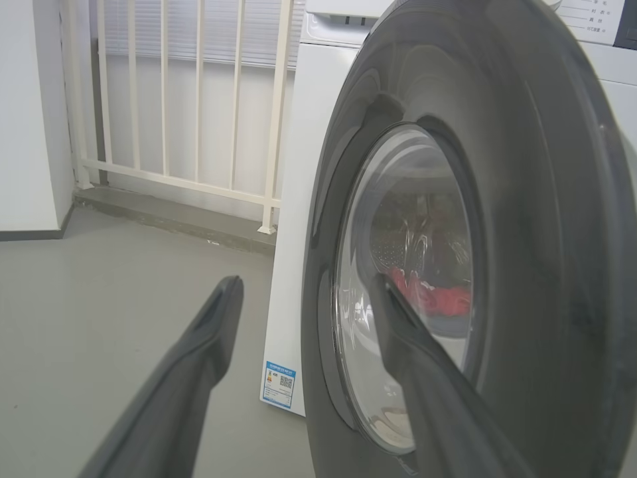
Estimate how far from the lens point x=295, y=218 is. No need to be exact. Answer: 56 centimeters.
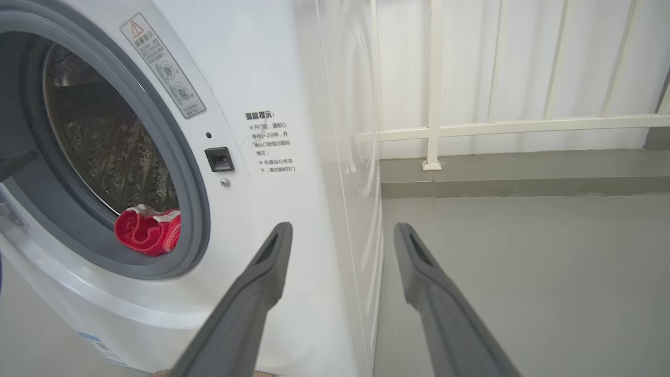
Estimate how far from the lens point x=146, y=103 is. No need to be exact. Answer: 22 centimeters.
